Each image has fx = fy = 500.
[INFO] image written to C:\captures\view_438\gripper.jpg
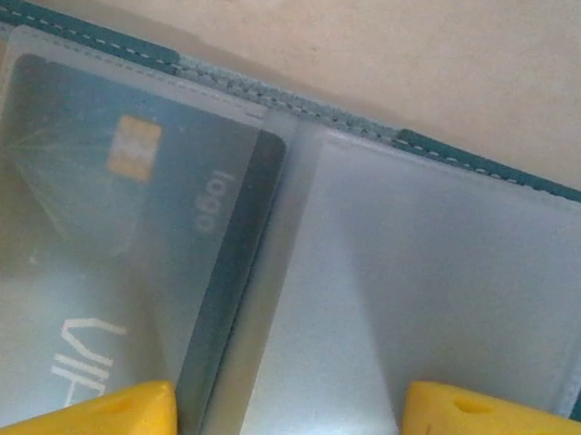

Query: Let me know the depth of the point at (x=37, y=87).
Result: 9.3 cm.
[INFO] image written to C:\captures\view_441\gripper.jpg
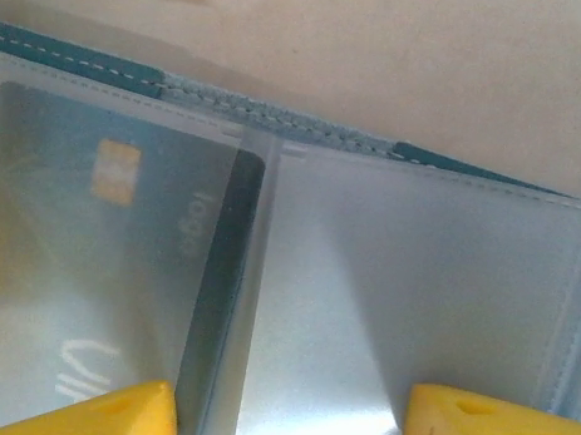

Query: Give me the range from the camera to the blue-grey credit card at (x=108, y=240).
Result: 9.2 cm.
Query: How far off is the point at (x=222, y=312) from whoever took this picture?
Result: 8.9 cm.
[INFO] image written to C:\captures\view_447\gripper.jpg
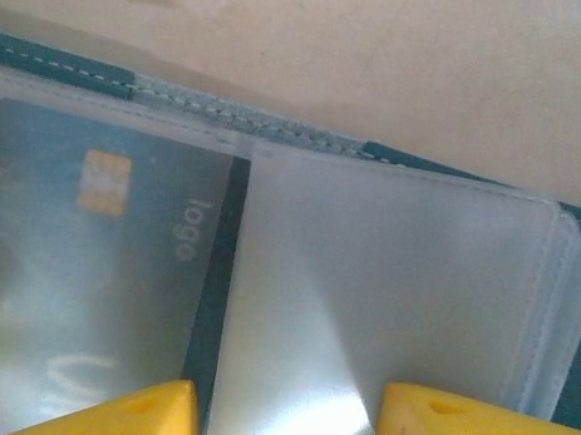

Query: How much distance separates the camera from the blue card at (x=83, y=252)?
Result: 9.1 cm.
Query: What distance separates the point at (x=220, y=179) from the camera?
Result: 8.7 cm.
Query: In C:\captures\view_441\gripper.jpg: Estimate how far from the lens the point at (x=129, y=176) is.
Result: 9.0 cm.
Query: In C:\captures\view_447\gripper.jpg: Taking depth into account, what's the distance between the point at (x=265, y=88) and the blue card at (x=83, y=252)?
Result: 4.5 cm.
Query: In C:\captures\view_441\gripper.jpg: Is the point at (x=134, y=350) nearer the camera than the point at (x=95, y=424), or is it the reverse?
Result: The point at (x=95, y=424).
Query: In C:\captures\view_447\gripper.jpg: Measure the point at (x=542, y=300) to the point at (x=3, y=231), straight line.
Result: 9.8 cm.
